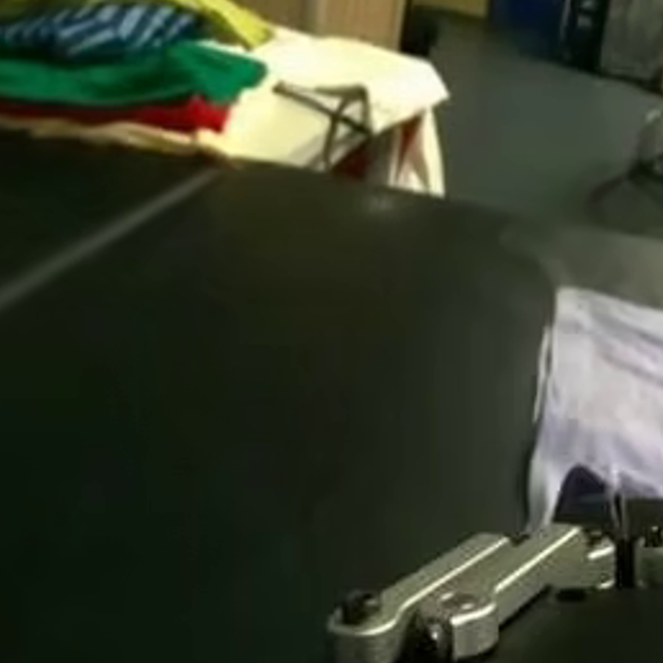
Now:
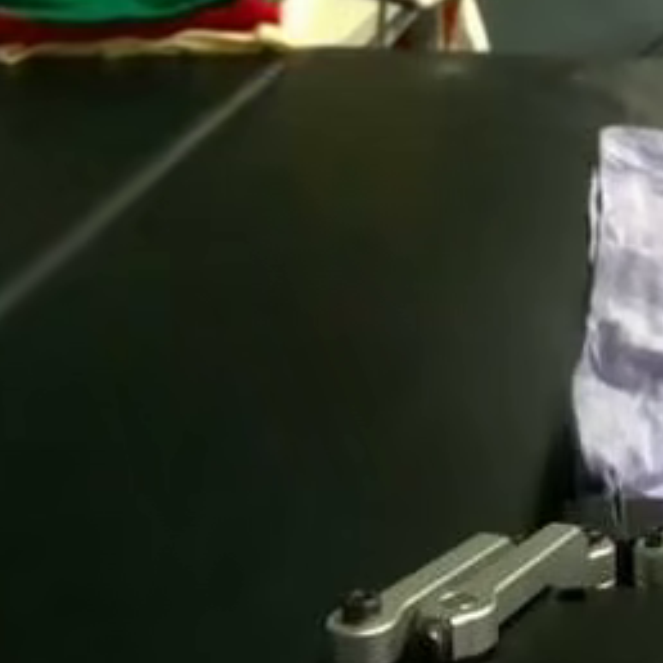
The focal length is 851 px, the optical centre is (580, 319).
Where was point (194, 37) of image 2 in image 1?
[129, 130]
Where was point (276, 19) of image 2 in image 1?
[218, 125]
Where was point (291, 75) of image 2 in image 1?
[223, 185]
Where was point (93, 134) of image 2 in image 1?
out of view
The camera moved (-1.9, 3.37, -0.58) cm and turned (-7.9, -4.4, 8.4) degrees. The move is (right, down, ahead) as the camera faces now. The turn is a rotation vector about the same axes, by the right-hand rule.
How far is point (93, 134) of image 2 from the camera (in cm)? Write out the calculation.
In image 1: out of view, so can't triangulate
Depth by eye ≈ 51.3 cm
